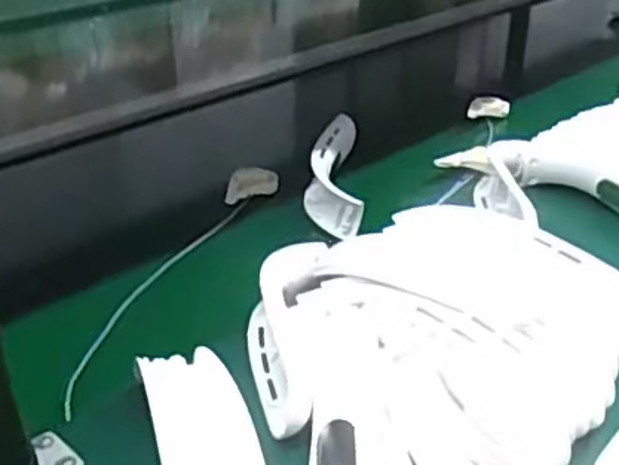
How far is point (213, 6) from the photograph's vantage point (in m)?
2.24

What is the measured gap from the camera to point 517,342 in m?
0.52

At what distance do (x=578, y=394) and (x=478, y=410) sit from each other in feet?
0.20

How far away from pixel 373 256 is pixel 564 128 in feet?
1.16

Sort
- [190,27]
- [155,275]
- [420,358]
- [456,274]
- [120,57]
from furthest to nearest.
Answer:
[190,27]
[120,57]
[155,275]
[456,274]
[420,358]

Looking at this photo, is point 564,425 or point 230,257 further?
point 230,257

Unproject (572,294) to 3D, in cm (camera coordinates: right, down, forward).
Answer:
(18.1, 4.3, 56.0)

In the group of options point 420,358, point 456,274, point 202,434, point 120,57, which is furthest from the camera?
point 120,57

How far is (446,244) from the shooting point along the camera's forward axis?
0.63 m

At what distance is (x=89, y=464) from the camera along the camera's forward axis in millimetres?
492

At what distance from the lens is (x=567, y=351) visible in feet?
1.68

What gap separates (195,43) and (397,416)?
6.279ft

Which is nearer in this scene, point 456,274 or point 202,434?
point 202,434

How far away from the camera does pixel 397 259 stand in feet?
2.00

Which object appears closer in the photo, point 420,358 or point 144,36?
point 420,358

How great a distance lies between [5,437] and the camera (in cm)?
43.3

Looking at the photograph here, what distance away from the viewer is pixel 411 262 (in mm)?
605

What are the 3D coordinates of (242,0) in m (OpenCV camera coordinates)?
(-0.182, -0.635, 2.304)

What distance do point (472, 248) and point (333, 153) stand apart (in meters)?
0.24

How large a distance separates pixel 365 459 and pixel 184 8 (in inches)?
73.95

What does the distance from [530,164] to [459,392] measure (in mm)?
361

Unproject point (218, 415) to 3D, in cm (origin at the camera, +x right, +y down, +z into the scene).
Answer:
(-5.1, 10.4, 47.1)

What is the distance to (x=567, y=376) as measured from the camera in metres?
0.50
